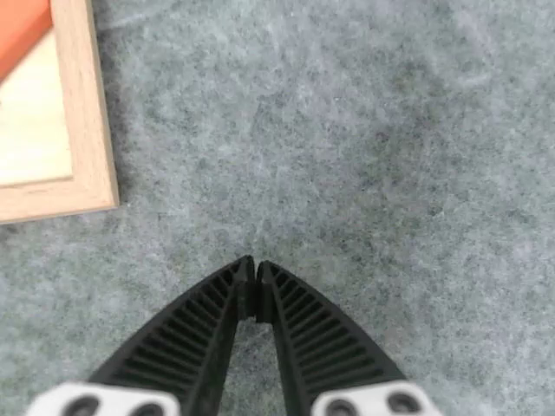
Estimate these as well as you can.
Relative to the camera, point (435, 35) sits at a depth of 6in.
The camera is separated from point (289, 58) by 6in.
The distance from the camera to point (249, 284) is 5in.
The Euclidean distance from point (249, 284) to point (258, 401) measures 2in.
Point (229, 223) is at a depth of 5in.
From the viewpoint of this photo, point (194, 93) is 5in away.
